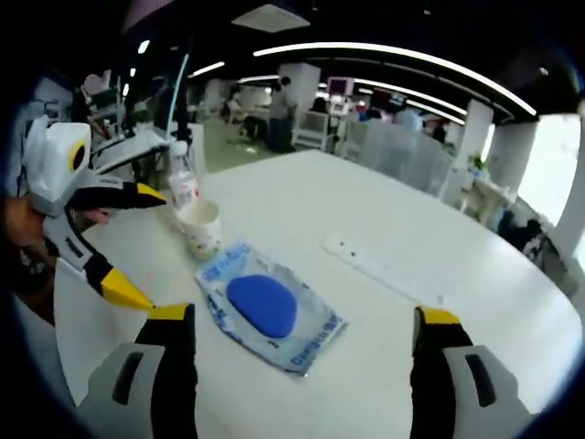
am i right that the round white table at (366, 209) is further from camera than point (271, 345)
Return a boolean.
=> true
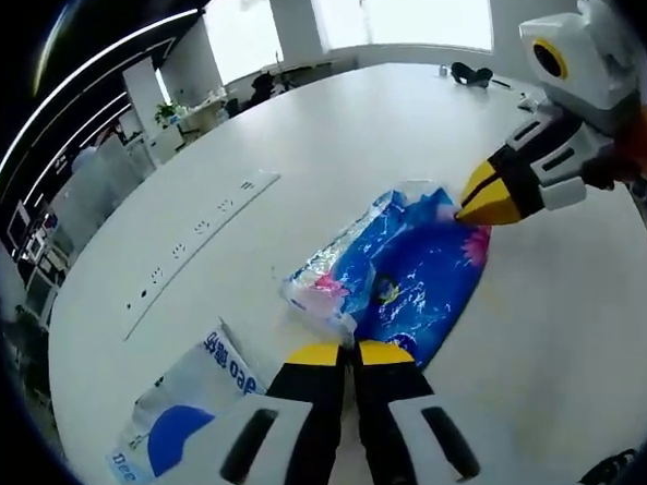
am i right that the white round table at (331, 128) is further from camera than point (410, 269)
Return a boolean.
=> true
